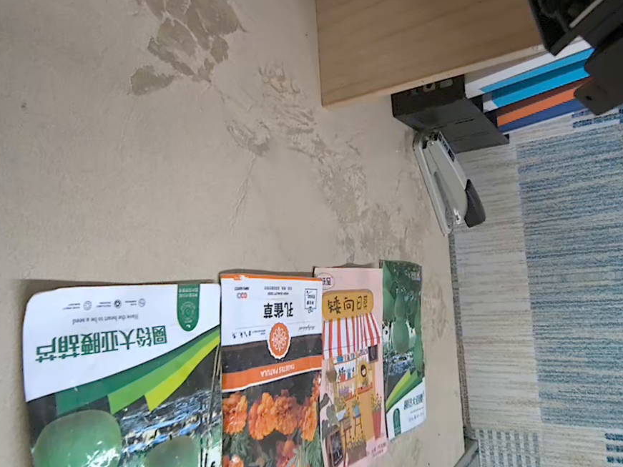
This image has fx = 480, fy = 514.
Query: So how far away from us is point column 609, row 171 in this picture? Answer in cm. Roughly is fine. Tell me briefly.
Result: The depth of point column 609, row 171 is 64 centimetres.
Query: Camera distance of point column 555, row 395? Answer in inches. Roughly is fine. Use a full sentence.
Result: From the lens, point column 555, row 395 is about 26 inches away.
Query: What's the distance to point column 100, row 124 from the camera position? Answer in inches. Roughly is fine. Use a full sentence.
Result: The distance between the lens and point column 100, row 124 is 10 inches.
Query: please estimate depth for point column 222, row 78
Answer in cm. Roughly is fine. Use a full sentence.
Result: Point column 222, row 78 appears at a camera distance of 34 centimetres.
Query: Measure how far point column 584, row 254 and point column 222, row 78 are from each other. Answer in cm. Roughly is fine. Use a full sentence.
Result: The distance of point column 584, row 254 from point column 222, row 78 is about 57 centimetres.
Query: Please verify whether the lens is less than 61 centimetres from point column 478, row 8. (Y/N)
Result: Y
